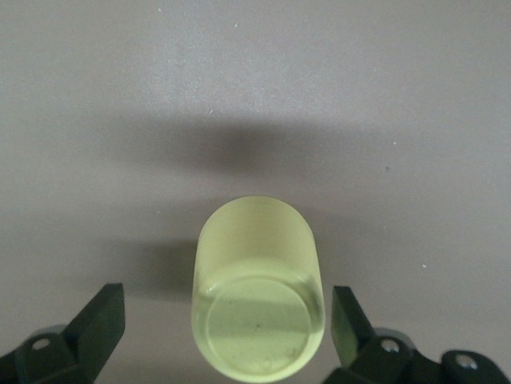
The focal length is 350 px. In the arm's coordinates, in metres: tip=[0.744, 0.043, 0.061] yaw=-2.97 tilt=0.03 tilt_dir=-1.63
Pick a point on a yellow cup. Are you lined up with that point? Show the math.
Yellow cup: pixel (257, 296)
Going straight down, the gripper lands at: (231, 294)
Offset right in the picture ≈ 0.012 m
Offset up in the picture ≈ 0.010 m
Picture right, in the arm's axes = (cos(yaw), sin(yaw)) = (cos(-2.97), sin(-2.97)) = (-0.985, -0.171)
Picture up, in the arm's axes = (-sin(yaw), cos(yaw)) = (0.171, -0.985)
Move = offset right · picture right + offset up · picture up = 0.012 · (-0.985, -0.171) + 0.010 · (0.171, -0.985) = (-0.010, -0.012) m
Target = tip + move = (0.744, 0.043) + (-0.010, -0.012) = (0.734, 0.031) m
Distance to move = √((-0.010)² + (-0.012)²) = 0.016 m
Lined up (within 0.02 m)? 0.016 < 0.02, so yes
